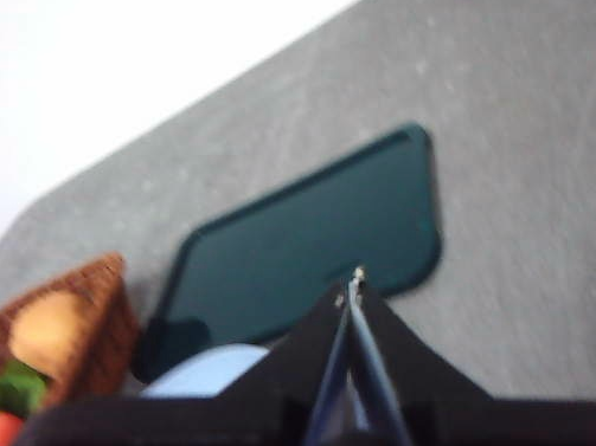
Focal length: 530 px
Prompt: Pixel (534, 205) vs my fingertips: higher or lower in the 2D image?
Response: Higher

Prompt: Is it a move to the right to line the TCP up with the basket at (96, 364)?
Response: Nope

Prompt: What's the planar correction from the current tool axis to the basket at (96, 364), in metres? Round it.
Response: 0.18 to the left / 0.19 down

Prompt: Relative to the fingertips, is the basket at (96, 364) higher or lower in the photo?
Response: Lower

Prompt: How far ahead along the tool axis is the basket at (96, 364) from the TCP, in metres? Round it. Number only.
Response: 0.21

